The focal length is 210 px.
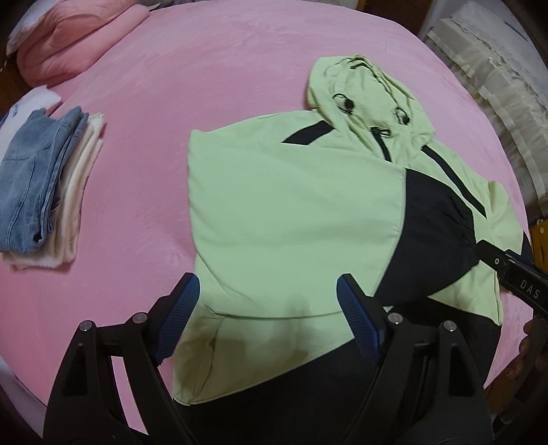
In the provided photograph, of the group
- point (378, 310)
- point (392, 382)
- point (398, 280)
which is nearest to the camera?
point (392, 382)

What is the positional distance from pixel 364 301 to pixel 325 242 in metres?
0.136

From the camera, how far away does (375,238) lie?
0.713 feet

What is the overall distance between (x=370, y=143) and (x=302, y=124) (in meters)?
0.100

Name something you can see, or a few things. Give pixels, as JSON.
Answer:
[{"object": "light green hooded jacket", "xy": [291, 212]}]

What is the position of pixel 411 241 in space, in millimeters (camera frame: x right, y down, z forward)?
(173, 23, 214)

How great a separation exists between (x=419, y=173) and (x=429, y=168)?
3.2cm

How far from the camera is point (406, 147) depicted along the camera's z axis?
0.844ft

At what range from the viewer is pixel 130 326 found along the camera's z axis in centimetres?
6.2

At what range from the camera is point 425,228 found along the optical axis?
21.7cm

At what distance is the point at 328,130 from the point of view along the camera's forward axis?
0.268 meters

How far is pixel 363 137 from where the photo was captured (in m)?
0.263

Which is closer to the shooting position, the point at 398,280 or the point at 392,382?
the point at 392,382

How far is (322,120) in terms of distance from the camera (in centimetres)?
27.6

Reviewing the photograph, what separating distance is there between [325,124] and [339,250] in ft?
0.589

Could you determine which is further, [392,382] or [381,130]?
[381,130]

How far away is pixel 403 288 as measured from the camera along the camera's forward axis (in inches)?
7.80

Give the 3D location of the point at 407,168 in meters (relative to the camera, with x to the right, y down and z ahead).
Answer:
(0.194, -0.075, 0.242)
